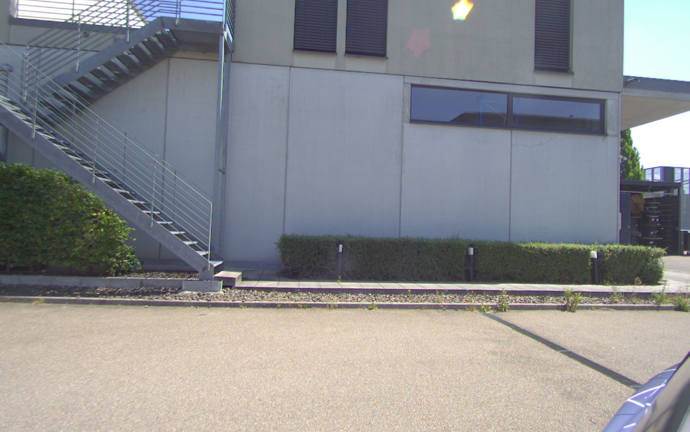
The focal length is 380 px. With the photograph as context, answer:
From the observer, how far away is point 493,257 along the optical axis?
27.8 ft

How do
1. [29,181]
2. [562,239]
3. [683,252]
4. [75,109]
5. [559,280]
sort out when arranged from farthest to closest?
1. [683,252]
2. [562,239]
3. [559,280]
4. [75,109]
5. [29,181]

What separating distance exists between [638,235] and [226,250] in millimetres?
20796

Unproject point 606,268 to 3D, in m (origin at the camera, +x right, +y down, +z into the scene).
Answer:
(6.12, 1.19, 9.11)

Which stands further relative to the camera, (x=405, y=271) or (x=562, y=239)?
(x=562, y=239)

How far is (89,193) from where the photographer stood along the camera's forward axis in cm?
658

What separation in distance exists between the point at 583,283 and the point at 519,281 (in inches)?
53.2

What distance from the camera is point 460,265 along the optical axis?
8400 millimetres

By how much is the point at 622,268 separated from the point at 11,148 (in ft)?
46.5

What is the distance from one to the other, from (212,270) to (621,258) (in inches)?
356

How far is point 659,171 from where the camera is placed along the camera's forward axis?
5137 centimetres

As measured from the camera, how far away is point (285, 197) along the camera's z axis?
362 inches

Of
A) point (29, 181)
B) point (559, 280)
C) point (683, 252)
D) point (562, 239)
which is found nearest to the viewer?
point (29, 181)

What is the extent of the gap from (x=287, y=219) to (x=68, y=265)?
440cm

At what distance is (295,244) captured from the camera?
7.95m

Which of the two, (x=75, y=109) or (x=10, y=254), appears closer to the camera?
(x=10, y=254)

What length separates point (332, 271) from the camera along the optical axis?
8165 mm

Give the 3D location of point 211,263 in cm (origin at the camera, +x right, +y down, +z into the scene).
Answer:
(-239, 82, 674)

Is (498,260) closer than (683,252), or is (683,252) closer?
(498,260)

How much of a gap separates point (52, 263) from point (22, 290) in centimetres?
57

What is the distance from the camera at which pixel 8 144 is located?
8310mm

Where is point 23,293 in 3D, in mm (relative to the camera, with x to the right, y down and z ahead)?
(-5233, 1216, 6055)

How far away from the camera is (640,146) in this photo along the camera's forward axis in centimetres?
2464
